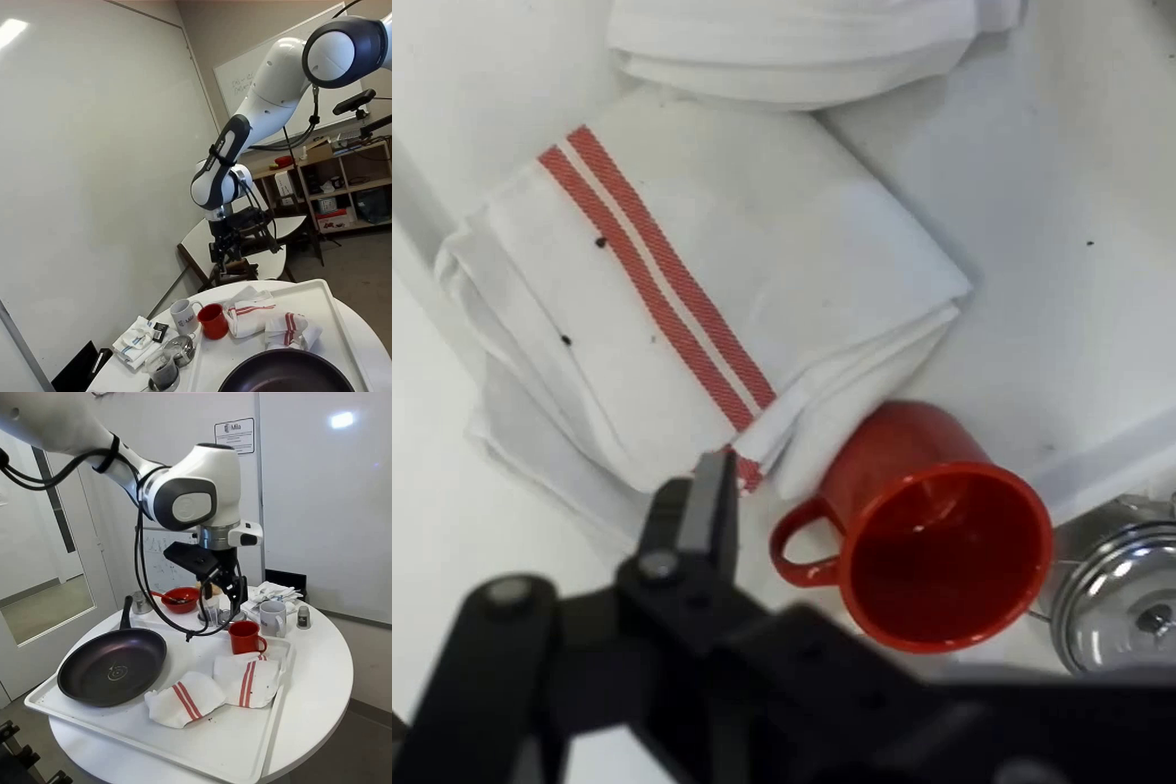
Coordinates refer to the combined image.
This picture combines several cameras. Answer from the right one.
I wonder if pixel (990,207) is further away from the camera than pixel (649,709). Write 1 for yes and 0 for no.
1

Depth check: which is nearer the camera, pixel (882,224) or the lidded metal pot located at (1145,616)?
Pixel (882,224) is nearer.

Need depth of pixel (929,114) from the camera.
I'd estimate 35.6 cm.

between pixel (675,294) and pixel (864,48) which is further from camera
pixel (675,294)

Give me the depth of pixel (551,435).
The depth is 36.5 cm.

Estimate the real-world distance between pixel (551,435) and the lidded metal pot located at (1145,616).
approx 30.5 cm

